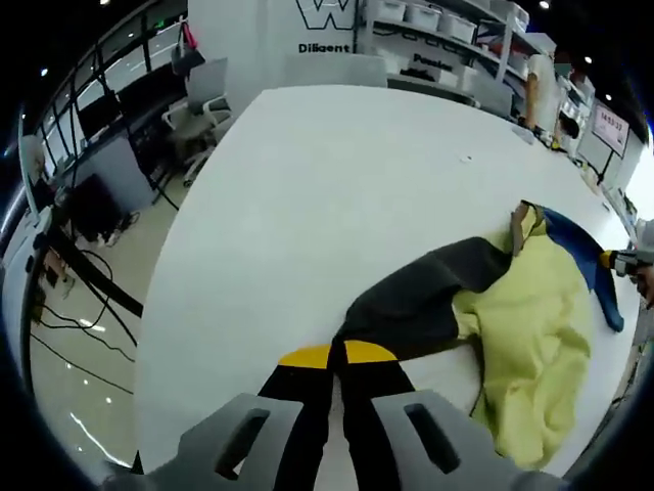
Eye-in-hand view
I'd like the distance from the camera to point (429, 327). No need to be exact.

That's 14 cm.

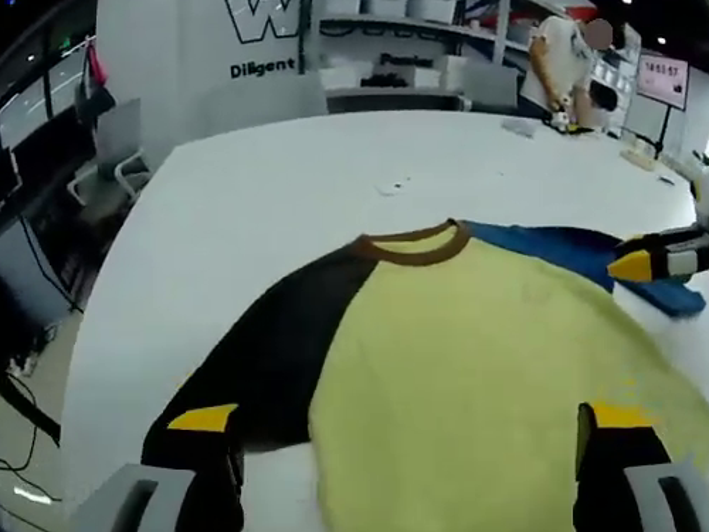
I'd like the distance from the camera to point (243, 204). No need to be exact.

That's 43 cm.

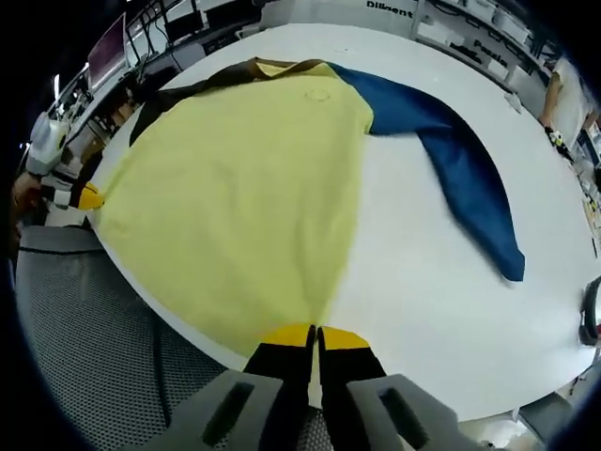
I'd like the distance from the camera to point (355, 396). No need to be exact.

That's 5 cm.

